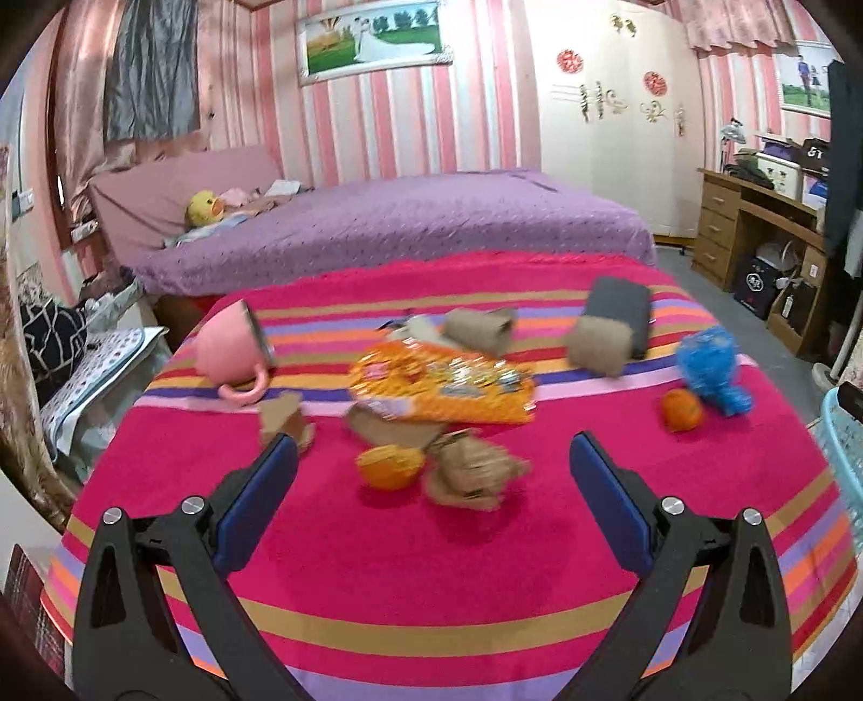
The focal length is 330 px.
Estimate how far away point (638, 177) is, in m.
1.971
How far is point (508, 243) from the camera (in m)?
0.970
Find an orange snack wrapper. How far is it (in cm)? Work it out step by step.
Position in the image: (409, 378)
Edge pixels: (349, 376), (534, 385)
Size in the image = √((534 − 349)² + (385 − 376)²) = 185 px
Actual size ≈ 14.6 cm
Depth = focal length × actual size ÷ size in the image = 330 × 14.6 ÷ 185 = 26.0 cm
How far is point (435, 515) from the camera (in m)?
0.181
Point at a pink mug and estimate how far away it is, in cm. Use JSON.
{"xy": [232, 351], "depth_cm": 26.9}
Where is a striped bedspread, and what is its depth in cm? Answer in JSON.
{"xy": [376, 595], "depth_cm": 13.8}
